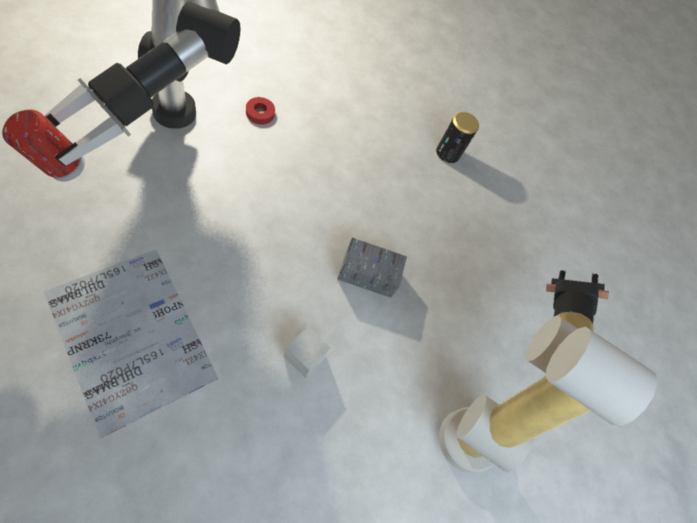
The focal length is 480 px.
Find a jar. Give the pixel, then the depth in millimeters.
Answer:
[40,144], 691 millimeters

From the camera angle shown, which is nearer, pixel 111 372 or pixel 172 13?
pixel 111 372

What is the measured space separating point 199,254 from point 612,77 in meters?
1.397

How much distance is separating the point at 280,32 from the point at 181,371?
0.949 metres

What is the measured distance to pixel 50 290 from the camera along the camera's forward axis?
899 mm

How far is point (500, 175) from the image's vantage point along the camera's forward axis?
125.4 centimetres

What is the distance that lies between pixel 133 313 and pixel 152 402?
173 mm

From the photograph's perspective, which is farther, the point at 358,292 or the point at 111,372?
the point at 358,292

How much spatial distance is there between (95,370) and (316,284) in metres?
0.438

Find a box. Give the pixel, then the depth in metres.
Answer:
(372,268), 0.983 metres

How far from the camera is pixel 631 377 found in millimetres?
588

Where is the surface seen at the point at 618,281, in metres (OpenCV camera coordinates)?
(0.657, 0.050, 1.176)

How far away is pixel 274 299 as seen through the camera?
979 millimetres

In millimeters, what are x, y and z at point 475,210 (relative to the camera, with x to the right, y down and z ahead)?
(312, -125, 1186)

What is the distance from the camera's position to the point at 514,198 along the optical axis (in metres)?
1.229

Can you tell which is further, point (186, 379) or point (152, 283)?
point (152, 283)

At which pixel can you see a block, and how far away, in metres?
(307, 351), 0.884 metres

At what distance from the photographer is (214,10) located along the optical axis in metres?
0.786

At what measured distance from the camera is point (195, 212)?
1.031 m

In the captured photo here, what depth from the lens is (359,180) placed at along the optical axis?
1.155 meters
